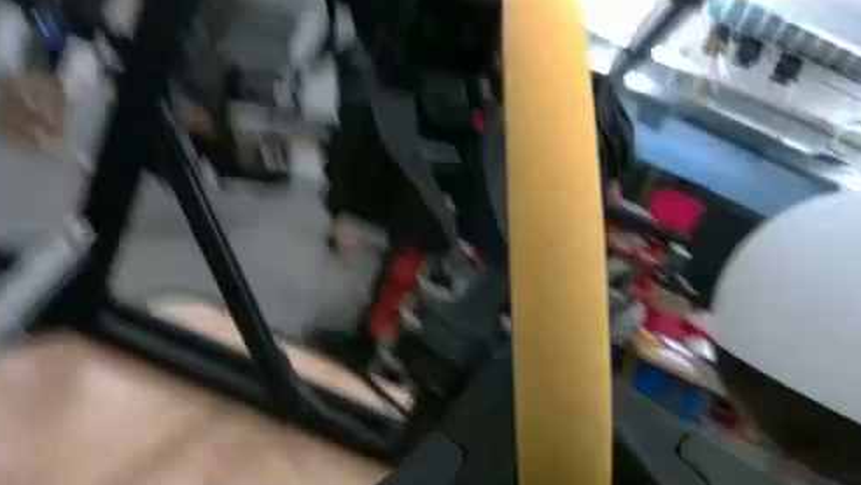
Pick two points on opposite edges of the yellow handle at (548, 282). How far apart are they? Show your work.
Real size ≈ 1.1 cm
Endpoints: (512, 284), (605, 281)
Apparent size = √((605 − 512)² + (284 − 281)²) = 93 px
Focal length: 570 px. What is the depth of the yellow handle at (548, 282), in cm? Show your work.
Distance = focal length × real size ÷ apparent size = 570 × 1.1 ÷ 93 = 6.7 cm
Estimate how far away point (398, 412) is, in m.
0.625
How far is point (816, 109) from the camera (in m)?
4.035
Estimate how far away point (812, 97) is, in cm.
402.8
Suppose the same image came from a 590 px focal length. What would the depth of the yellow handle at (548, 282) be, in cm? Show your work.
Distance = focal length × real size ÷ apparent size = 590 × 1.1 ÷ 93 = 7.0 cm
